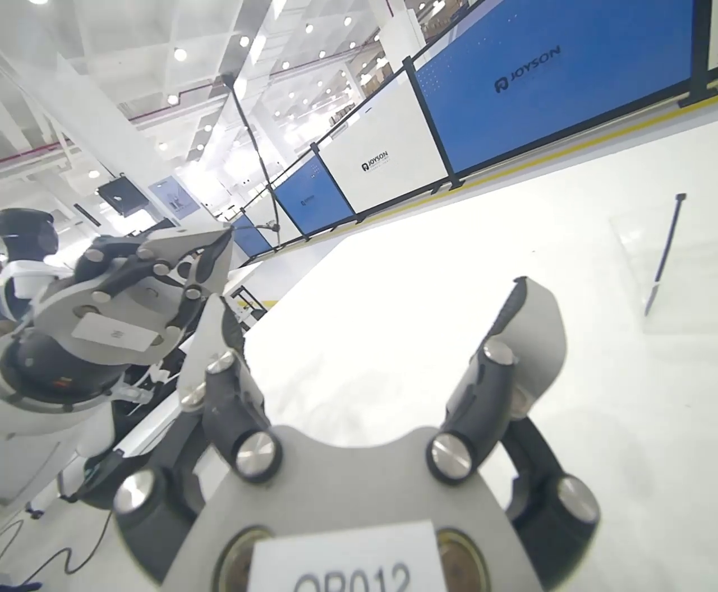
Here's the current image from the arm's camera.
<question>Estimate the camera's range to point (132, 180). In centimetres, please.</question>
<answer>460.4</answer>
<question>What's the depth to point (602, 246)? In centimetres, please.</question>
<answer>25.1</answer>
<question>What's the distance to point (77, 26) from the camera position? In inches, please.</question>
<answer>164.2</answer>
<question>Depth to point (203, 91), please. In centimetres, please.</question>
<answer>614.7</answer>
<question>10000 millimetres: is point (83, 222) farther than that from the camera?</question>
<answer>No</answer>
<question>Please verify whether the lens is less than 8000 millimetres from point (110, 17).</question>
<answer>Yes</answer>
